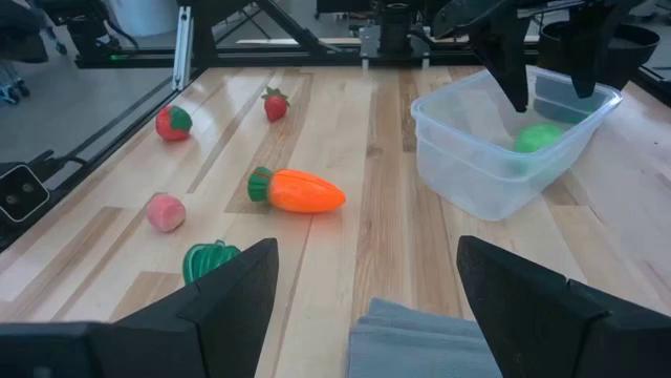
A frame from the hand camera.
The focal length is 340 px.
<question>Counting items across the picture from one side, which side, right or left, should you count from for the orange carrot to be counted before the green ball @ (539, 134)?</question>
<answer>left</answer>
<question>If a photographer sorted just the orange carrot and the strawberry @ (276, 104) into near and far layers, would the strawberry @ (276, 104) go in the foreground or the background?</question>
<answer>the background</answer>
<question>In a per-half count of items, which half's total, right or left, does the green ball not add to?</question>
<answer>left</answer>
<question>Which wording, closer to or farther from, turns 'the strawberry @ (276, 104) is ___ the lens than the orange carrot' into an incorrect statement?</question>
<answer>closer to</answer>
